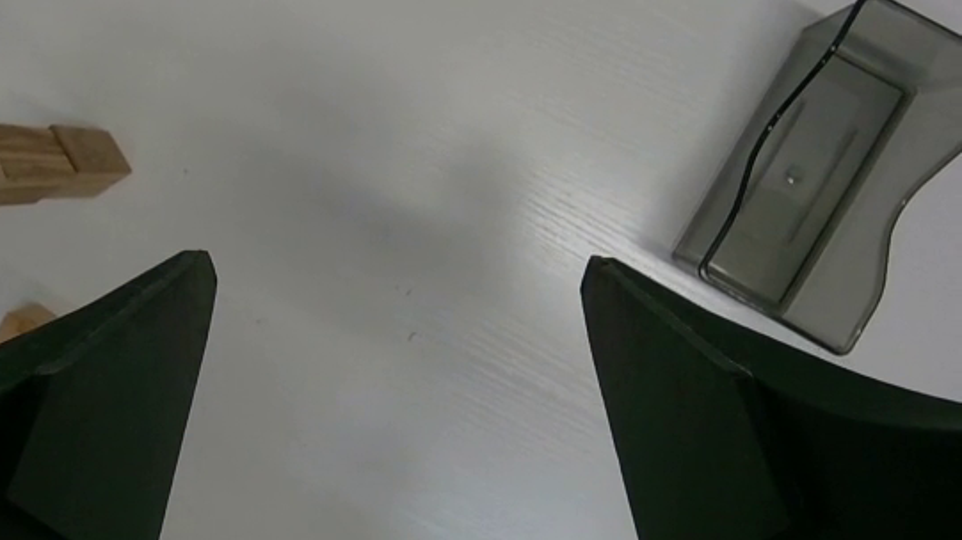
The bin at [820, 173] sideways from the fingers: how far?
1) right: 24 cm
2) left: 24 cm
1) right: 24 cm

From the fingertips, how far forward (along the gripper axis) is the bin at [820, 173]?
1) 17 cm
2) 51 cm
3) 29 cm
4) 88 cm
1) 17 cm

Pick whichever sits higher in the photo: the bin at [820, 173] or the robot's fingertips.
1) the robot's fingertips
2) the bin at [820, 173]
2) the bin at [820, 173]

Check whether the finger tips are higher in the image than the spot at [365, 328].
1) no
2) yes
2) yes

